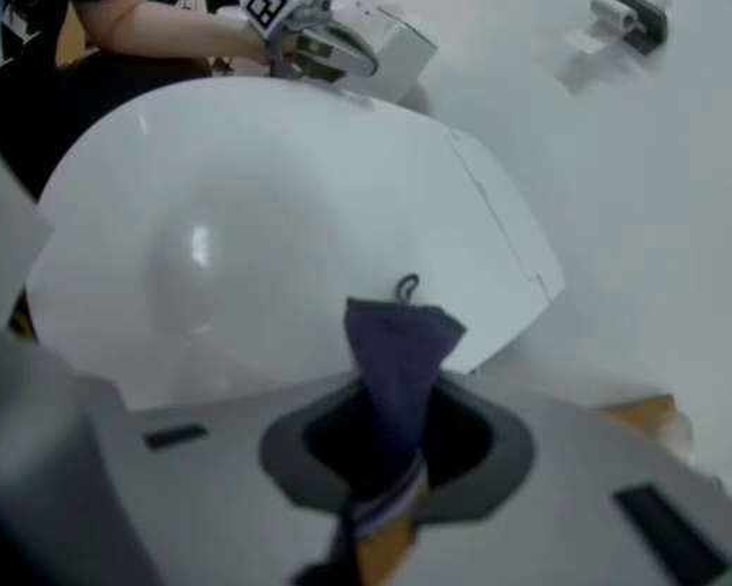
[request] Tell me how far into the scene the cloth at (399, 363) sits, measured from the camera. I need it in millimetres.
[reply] 90 millimetres
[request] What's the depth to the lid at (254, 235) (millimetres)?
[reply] 132 millimetres
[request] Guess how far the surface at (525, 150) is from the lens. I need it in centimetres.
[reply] 41.7 centimetres
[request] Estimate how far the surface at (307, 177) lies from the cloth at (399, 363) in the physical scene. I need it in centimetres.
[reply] 15.8 centimetres
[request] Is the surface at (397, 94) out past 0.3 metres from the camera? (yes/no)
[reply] Yes
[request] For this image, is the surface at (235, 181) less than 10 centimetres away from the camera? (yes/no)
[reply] No
